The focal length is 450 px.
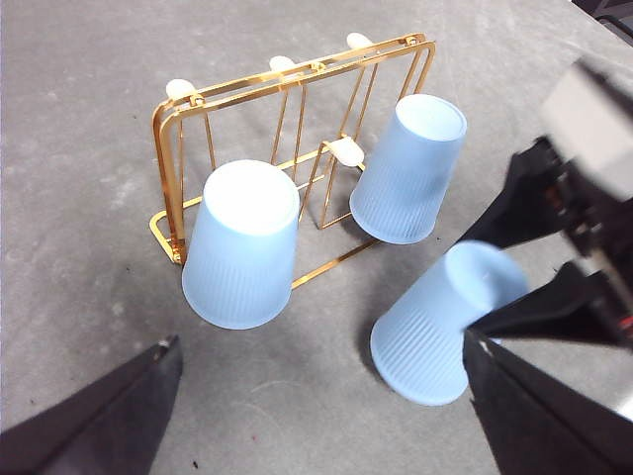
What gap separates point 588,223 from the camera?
0.751 ft

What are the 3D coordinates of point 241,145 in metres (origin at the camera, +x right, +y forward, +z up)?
(-0.090, 0.492, 0.101)

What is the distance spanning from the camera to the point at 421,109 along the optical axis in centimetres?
34.9

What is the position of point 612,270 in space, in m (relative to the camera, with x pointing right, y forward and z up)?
(0.134, 0.209, -0.015)

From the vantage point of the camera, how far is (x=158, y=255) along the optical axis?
0.400 meters

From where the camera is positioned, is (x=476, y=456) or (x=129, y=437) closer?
(x=129, y=437)

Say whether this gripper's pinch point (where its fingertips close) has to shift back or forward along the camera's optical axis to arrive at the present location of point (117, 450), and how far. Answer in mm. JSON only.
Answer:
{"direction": "back", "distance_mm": 32}

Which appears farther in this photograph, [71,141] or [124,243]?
[71,141]

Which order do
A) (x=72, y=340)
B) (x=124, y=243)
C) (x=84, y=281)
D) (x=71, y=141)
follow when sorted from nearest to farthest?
(x=72, y=340)
(x=84, y=281)
(x=124, y=243)
(x=71, y=141)

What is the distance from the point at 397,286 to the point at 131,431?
354 mm

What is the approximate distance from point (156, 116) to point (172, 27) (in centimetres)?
37.8

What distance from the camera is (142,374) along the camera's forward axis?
9.9 cm

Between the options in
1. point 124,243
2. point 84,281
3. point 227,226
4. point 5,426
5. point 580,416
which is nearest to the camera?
point 580,416

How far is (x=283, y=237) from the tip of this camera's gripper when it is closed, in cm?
14.8

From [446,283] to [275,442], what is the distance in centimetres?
17.9

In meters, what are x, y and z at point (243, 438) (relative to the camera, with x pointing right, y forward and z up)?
(-0.059, 0.333, -0.148)

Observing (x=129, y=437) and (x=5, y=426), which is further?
(x=5, y=426)

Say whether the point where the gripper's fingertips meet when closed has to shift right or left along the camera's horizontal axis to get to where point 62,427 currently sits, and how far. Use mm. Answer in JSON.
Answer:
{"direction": "left", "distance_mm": 47}

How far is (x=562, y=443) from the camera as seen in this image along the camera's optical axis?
3.08 inches

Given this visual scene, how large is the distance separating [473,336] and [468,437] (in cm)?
29.3

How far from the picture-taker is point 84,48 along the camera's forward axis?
0.528 m

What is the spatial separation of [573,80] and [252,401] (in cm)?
29.8

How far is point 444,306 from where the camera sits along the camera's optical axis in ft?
0.892

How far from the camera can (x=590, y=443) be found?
71 mm

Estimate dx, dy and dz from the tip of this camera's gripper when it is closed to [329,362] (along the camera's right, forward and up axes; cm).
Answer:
(0.4, 25.4, -7.5)

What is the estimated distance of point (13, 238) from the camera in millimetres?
382

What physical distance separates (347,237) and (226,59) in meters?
0.293
